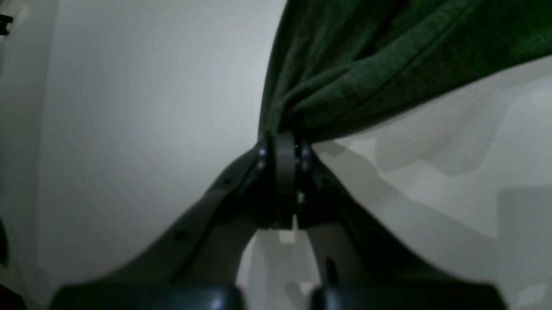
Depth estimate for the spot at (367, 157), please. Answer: 5.1 in
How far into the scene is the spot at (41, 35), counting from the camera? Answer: 9.4 in
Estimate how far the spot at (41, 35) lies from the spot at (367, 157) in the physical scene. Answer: 13.4 in
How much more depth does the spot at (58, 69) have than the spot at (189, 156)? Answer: 2.7 in
